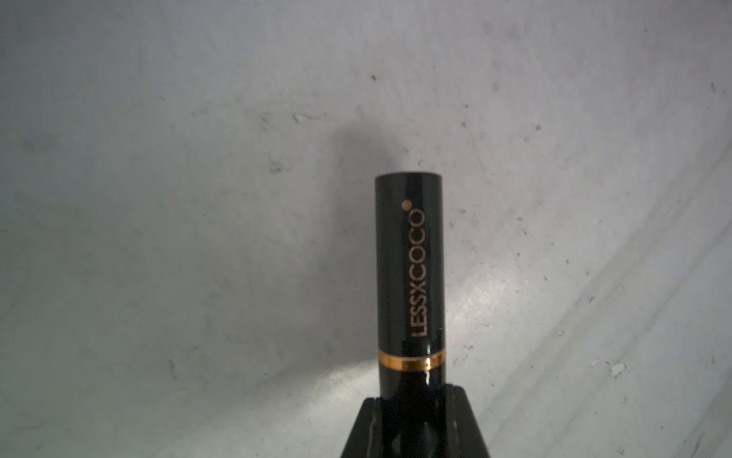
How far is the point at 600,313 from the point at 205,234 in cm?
15.9

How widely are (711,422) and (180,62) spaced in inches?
11.56

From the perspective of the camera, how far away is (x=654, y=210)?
0.118 m

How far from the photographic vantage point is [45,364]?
9.4cm

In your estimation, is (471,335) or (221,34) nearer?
(221,34)

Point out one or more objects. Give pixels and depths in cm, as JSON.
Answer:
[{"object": "black lipstick", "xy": [408, 267], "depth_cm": 7.6}]

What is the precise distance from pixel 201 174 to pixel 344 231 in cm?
4.4

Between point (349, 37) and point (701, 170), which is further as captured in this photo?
point (701, 170)

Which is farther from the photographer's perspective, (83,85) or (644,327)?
(644,327)

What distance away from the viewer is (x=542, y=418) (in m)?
0.126

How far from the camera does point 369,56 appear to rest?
0.307 feet

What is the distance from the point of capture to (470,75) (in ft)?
0.324

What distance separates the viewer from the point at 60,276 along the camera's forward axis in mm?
91

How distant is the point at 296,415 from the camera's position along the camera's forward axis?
10.8 centimetres

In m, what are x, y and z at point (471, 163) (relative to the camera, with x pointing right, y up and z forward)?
(0.038, 0.022, 0.103)

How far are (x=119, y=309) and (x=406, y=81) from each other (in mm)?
109

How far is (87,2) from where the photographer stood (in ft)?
0.272

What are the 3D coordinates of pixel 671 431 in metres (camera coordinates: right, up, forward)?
(0.167, -0.104, 0.142)
